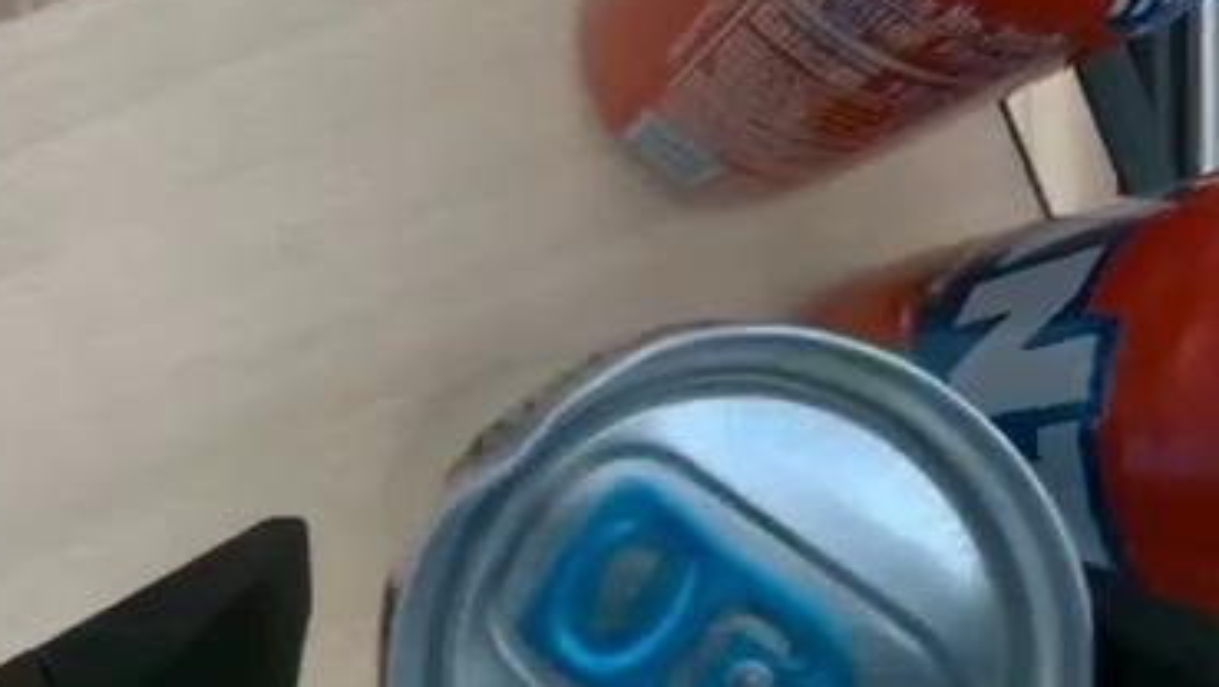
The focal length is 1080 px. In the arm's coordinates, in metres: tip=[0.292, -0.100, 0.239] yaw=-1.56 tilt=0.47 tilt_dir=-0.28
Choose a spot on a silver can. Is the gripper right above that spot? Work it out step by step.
Silver can: pixel (738, 655)
Where the gripper would land: (628, 551)
Offset right in the picture ~ 0.000 m
Offset up in the picture ~ -0.004 m
Picture right, in the arm's axes = (cos(yaw), sin(yaw)) = (cos(-1.56), sin(-1.56)) = (0.011, -1.000)
Picture up, in the arm's axes = (-sin(yaw), cos(yaw)) = (1.000, 0.011)
Move = offset right * picture right + offset up * picture up = 0.000 * (0.011, -1.000) + (-0.004) * (1.000, 0.011) = (-0.004, 0.000) m
New position = tip + move = (0.292, -0.100) + (-0.004, 0.000) = (0.288, -0.100) m
Distance to move = sqrt((-0.004)**2 + 0.000**2) = 0.004 m
Lined up (within 0.02 m)? 0.004 < 0.02, so yes
